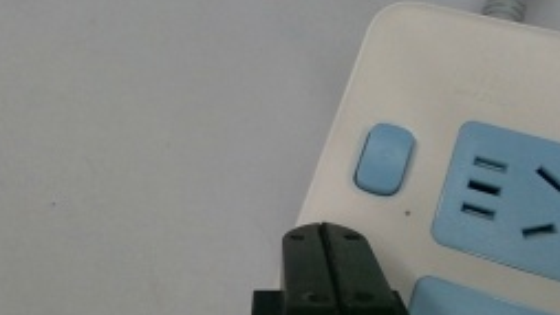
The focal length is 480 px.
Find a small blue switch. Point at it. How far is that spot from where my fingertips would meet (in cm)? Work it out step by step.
Where the fingertips would meet: at (308, 254), depth ≈ 11.2 cm
Small blue switch: at (380, 170), depth ≈ 11.8 cm
Ahead = object depth − fingertip depth = 11.8 − 11.2 = 0.6 cm
Right of the fingertips ≈ 1.8 cm
Down from the fingertips ≈ -2.0 cm
Distance = √(ahead² + right² + down²) = √(0.6² + 1.8² + (-2.0)²) = 2.8 cm
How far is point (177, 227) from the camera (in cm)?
15.3
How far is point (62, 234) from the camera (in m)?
0.157
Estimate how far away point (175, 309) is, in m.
0.145
